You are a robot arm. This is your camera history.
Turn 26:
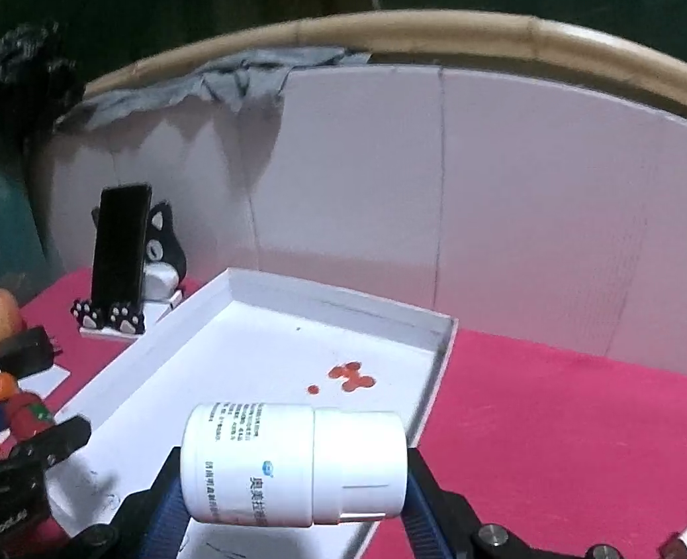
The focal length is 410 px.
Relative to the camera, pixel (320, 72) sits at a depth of 34cm.
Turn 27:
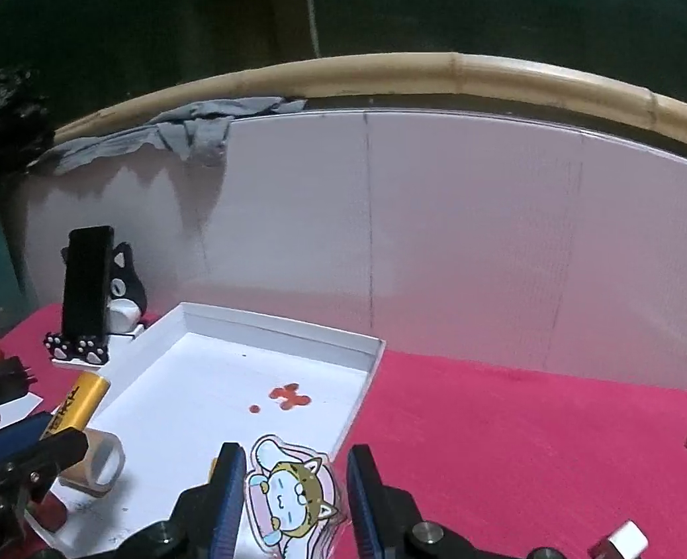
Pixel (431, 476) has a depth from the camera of 29cm.
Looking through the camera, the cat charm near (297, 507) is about 10cm away.
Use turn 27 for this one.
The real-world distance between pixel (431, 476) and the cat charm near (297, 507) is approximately 22cm.
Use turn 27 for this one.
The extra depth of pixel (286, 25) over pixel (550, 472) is 14cm.
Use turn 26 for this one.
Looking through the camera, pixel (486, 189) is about 34cm away.
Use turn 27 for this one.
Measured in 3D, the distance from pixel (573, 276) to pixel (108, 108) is 57cm.
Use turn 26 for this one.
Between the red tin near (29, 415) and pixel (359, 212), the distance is 32cm.
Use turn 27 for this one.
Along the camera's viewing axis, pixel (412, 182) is 37cm out.
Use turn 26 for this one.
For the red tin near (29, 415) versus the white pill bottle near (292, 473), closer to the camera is the white pill bottle.
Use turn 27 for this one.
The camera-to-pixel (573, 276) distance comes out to 36cm.
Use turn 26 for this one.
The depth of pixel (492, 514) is 23cm.
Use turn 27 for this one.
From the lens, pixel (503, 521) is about 25cm away.
